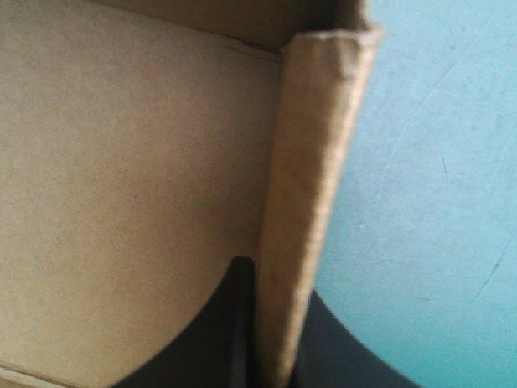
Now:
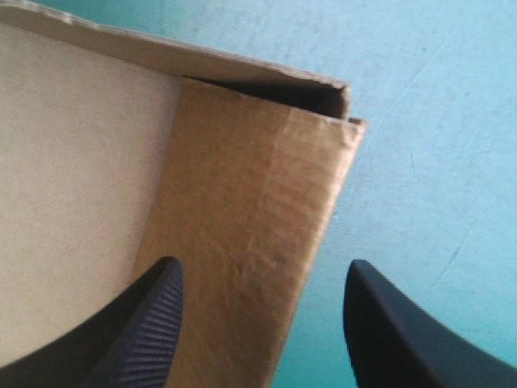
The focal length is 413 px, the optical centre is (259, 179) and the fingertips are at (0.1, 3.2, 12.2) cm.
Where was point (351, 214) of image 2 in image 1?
[379, 223]
